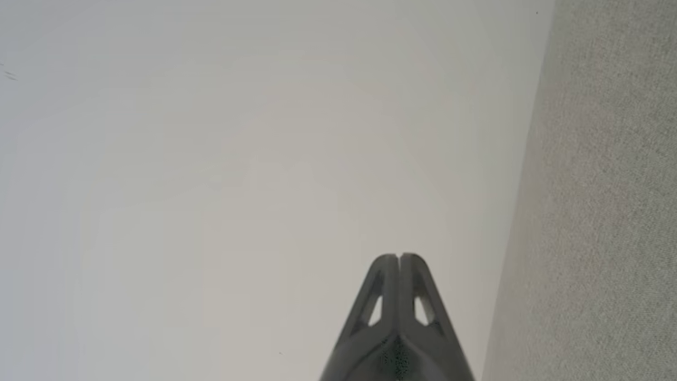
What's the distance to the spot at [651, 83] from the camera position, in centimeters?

Approximately 17.7 cm.

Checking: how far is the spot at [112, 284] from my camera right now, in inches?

Approximately 22.7 in.

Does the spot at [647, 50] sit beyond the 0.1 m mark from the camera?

yes

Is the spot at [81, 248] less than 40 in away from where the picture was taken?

yes

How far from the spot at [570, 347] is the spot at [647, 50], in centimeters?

Somewhere around 16.6 cm.

